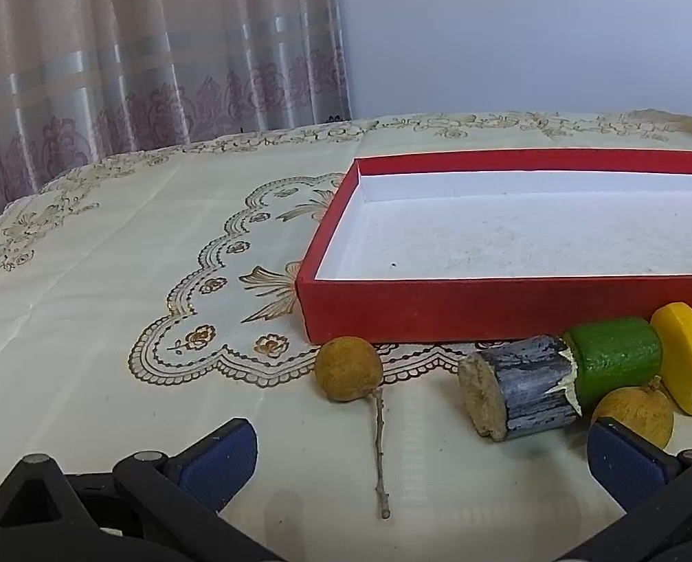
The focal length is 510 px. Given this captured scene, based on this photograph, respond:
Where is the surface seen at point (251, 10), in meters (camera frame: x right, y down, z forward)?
(-0.248, -0.650, 1.113)

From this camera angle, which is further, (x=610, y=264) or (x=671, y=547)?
(x=610, y=264)

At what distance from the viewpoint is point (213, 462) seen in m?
0.11

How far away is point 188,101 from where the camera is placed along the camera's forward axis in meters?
0.98

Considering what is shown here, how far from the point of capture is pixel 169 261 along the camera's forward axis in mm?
356

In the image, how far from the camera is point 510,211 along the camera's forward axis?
342 mm

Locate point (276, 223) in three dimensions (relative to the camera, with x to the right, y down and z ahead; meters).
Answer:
(-0.053, -0.043, 0.386)

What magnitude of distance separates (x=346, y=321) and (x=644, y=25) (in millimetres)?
1121

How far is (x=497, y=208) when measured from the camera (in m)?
0.35

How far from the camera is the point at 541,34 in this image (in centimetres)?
104.9

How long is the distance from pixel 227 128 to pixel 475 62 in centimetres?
61.6

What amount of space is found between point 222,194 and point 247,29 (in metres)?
0.84

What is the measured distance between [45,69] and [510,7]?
1.00m

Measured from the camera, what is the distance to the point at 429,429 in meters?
0.19

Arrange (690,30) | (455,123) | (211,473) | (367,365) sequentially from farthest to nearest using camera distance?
(690,30) → (455,123) → (367,365) → (211,473)

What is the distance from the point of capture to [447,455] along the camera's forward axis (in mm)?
174

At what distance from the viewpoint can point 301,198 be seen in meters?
0.43

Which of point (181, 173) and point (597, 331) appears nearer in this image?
point (597, 331)

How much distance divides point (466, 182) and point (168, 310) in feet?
0.76

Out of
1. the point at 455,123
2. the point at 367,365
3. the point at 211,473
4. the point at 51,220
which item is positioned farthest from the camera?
the point at 455,123

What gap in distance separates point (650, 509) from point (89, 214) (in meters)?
0.54

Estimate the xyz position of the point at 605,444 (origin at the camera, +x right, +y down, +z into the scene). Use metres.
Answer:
(0.065, 0.042, 0.114)

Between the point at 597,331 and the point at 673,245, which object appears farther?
the point at 673,245
